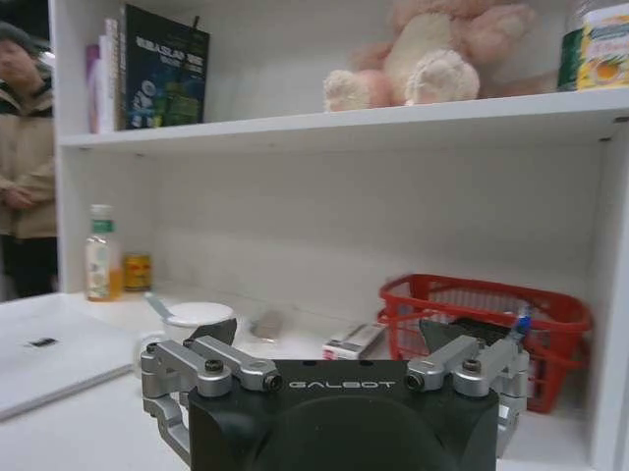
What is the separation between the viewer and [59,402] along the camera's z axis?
42.9 cm

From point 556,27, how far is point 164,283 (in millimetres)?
952

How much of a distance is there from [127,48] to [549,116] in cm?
76.4

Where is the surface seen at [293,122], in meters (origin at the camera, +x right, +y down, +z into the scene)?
(-0.022, -0.152, 0.501)

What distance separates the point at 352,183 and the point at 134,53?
517mm

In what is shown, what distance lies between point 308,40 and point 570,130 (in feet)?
1.686

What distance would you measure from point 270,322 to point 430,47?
0.493m

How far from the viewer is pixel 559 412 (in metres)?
0.452

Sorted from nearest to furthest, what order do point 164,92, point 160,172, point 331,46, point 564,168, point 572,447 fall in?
point 572,447
point 564,168
point 331,46
point 164,92
point 160,172

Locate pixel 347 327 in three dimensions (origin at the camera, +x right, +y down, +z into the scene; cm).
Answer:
(6.3, 15.1, 65.5)

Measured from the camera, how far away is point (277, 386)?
0.120m

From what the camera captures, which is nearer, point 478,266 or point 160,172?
point 478,266

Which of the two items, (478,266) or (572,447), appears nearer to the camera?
(572,447)

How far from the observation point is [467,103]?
391 mm

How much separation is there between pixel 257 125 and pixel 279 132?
3.2 cm

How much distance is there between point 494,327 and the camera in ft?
1.414

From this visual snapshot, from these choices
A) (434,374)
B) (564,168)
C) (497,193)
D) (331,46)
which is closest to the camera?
(434,374)

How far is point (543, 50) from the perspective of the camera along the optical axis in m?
0.551

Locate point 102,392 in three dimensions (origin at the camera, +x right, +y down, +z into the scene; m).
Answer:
(-0.247, 0.184, 0.453)

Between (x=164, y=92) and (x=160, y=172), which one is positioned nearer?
(x=164, y=92)

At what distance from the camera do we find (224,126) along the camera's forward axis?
1.852 ft

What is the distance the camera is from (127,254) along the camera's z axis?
889 millimetres

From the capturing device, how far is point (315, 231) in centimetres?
78.1
